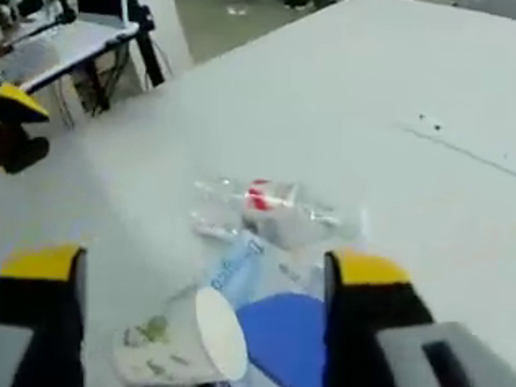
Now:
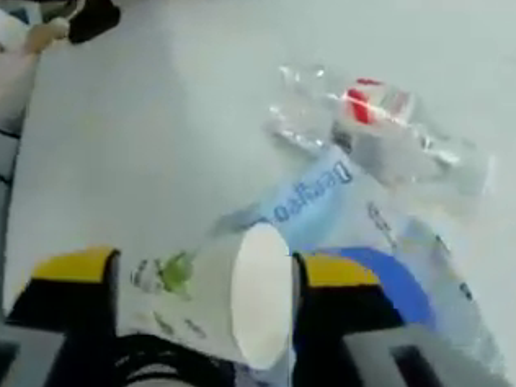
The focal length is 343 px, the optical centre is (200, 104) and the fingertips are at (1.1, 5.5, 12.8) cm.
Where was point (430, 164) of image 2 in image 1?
[318, 227]
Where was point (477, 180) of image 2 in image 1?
[356, 230]
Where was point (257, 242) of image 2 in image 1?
[206, 297]
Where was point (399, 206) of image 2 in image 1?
[301, 261]
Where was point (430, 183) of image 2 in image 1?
[321, 241]
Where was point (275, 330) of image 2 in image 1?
[235, 355]
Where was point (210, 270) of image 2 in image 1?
[179, 320]
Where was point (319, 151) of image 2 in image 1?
[234, 238]
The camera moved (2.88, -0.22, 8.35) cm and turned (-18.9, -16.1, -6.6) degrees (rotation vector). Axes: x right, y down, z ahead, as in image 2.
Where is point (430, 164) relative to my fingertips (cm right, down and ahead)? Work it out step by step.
Same point in image 1: (318, 227)
Lens distortion: too large to triangulate
Estimated depth: about 17.6 cm
Right of the camera: about 14.3 cm
Down from the camera: about 3.7 cm
Offset = (right, down, depth) - fingertips = (14.3, 3.7, 17.6) - (1.1, 5.5, 12.8) = (13.2, -1.8, 4.8) cm
Would closing now pinch that exact spot? no
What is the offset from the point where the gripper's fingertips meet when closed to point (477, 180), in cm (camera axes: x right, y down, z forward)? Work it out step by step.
Same point in image 1: (356, 230)
Lens distortion: too large to triangulate
Estimated depth: about 16.0 cm
Right of the camera: about 17.5 cm
Down from the camera: about 4.8 cm
Offset = (right, down, depth) - fingertips = (17.5, 4.8, 16.0) - (1.1, 5.5, 12.8) = (16.4, -0.7, 3.2) cm
Would closing now pinch that exact spot? no
